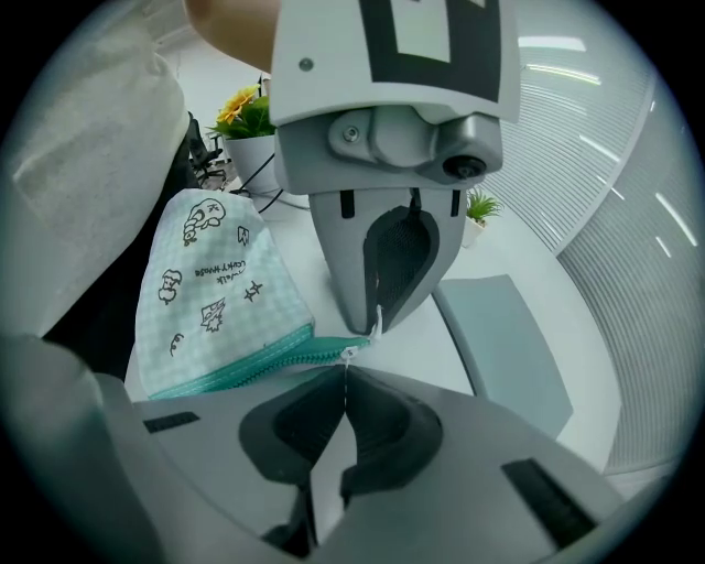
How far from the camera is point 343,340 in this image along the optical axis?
0.365ft

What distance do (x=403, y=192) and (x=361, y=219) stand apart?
2.9cm

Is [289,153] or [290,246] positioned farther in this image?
[290,246]

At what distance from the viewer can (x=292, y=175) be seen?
0.236 feet

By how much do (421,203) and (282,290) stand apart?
0.11 m

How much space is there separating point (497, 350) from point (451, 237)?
11.5 cm

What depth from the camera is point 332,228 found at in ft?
0.30

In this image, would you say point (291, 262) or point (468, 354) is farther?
point (291, 262)

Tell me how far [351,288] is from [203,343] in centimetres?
10.6

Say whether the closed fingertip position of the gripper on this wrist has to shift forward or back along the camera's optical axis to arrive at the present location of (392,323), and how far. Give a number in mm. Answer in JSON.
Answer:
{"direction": "forward", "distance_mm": 21}

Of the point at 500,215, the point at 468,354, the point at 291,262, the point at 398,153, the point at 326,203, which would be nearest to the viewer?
the point at 398,153

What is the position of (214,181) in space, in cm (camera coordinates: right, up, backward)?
(-184.8, 133.8, -169.2)

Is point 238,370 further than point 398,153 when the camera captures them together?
Yes

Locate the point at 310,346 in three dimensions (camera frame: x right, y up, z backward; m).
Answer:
(-0.026, -0.044, -0.103)

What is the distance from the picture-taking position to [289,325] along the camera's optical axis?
0.10 m

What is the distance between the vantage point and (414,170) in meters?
0.08

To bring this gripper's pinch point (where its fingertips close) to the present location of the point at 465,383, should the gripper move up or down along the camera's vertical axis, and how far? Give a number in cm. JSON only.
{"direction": "down", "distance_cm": 3.5}

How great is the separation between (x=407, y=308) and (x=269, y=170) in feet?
0.97

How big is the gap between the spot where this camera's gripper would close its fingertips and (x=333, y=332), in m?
0.03

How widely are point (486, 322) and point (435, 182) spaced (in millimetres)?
140

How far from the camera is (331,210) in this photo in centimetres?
8.6

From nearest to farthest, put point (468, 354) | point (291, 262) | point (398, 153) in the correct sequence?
point (398, 153), point (468, 354), point (291, 262)

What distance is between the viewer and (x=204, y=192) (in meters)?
0.10

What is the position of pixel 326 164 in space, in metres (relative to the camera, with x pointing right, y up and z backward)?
(-0.011, 0.055, -0.070)

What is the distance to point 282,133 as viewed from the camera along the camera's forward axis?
0.06 meters

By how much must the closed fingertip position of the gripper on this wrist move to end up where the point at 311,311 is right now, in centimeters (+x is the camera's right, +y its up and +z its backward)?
(-2.6, 2.6, -3.1)

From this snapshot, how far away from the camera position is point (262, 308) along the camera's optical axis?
0.340 feet
